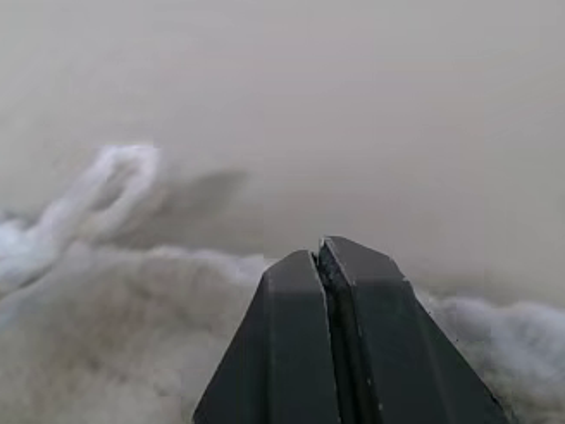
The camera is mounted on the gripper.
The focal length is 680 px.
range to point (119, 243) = 14 cm
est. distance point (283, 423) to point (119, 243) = 9 cm
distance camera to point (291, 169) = 14 cm
